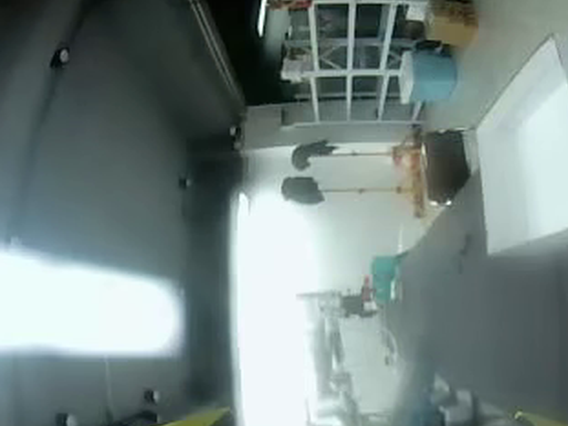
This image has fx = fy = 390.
Depth-wise, the spot at (x=366, y=116) exceeds the spot at (x=75, y=309) by 2.12m.
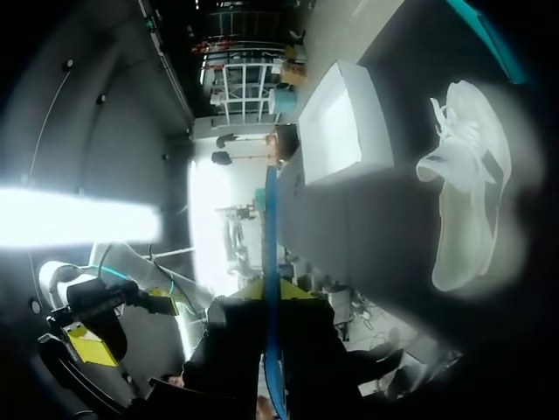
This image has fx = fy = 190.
Depth-wise, the spot at (x=291, y=112) exceeds the spot at (x=372, y=83) by 3.16m.
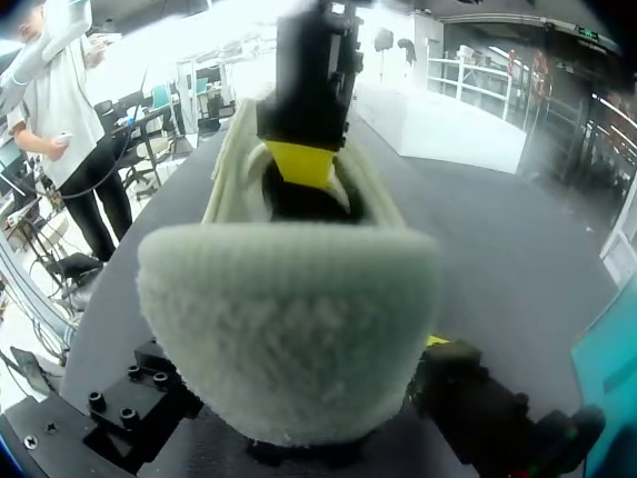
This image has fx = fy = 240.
Depth-wise, the spot at (x=230, y=55) exceeds the spot at (x=415, y=119) by 1.09m.
